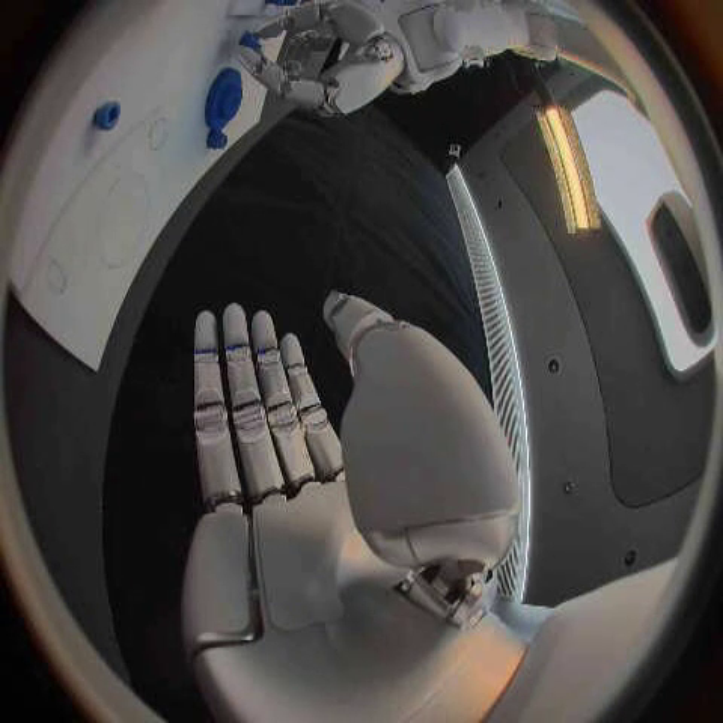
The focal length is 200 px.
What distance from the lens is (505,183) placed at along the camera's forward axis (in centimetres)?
150.9

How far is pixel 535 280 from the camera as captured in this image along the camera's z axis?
50.24 inches

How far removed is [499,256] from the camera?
1639 millimetres

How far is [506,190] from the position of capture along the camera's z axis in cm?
150.2

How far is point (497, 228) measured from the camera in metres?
1.647

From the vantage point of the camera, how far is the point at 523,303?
139.0cm

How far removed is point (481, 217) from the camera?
73.01 inches

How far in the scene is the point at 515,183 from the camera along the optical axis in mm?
1386

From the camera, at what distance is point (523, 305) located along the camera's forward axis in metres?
1.389
